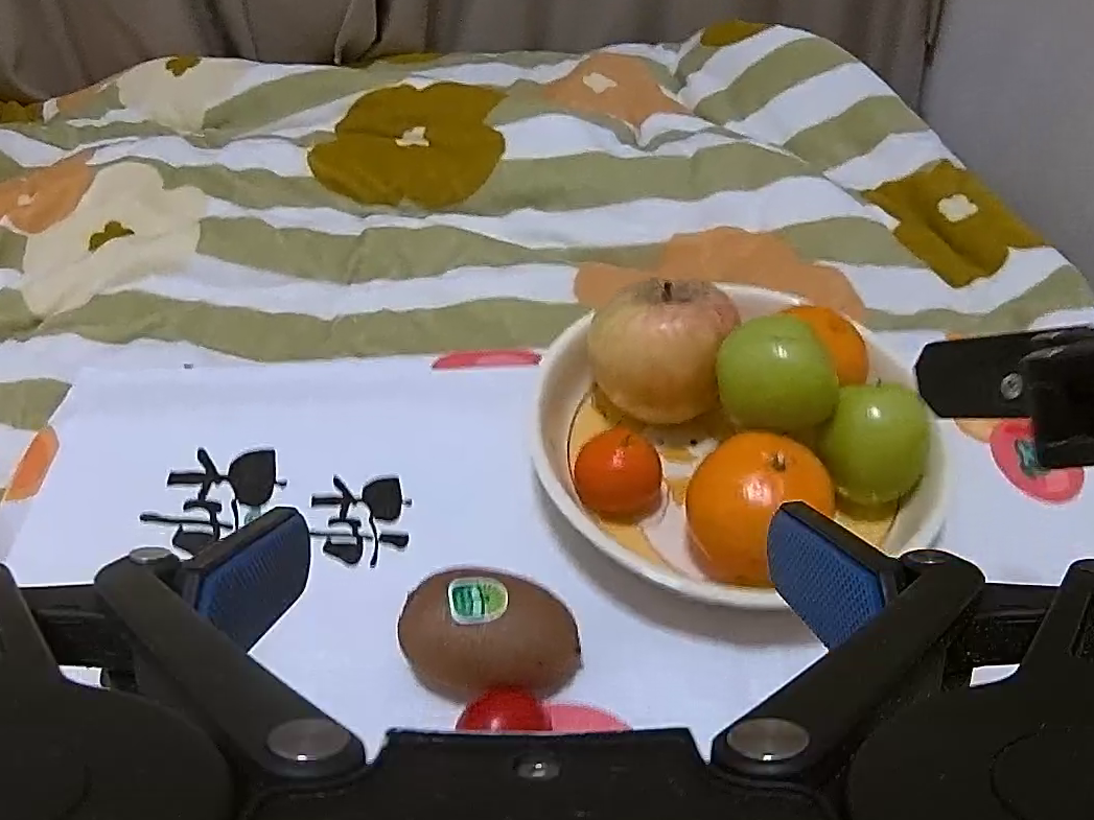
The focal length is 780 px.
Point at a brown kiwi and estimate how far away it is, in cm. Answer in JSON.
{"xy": [486, 626], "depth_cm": 25.7}
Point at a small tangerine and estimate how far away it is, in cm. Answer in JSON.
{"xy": [619, 470], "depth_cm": 31.9}
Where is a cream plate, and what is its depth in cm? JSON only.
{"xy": [551, 438], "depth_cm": 34.6}
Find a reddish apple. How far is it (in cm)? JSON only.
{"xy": [659, 345], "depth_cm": 33.6}
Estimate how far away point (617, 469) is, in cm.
31.9
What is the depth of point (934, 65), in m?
1.299
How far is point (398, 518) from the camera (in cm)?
33.8
